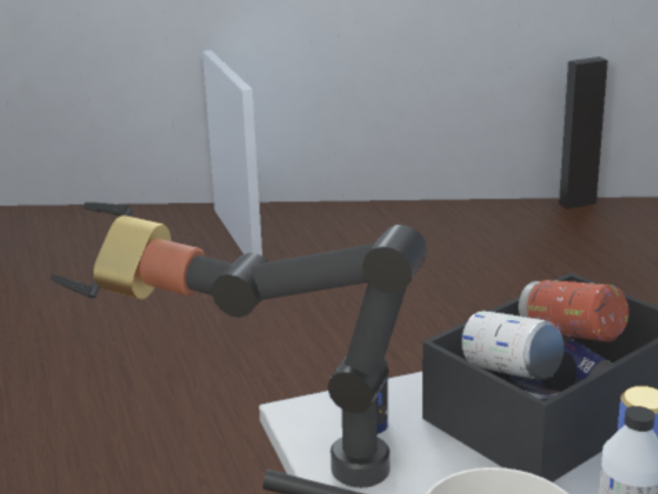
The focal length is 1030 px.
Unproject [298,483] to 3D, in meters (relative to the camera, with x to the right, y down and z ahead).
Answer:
(-0.033, 0.252, 1.111)

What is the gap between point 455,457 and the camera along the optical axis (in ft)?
4.405

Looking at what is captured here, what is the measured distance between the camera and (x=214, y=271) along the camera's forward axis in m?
1.232

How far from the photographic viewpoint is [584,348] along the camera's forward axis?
55.91 inches

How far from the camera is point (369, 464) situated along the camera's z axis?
4.183 feet

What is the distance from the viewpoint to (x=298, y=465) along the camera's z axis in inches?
52.40

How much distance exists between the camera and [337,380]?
48.63 inches

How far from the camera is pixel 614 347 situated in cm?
151.2

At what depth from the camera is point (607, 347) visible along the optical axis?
1.522 meters

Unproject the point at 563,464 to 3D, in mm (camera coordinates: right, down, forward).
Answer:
(285, 266, 1298)

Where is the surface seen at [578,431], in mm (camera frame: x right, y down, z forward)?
(304, 225, 1297)

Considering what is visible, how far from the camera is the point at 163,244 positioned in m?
1.266
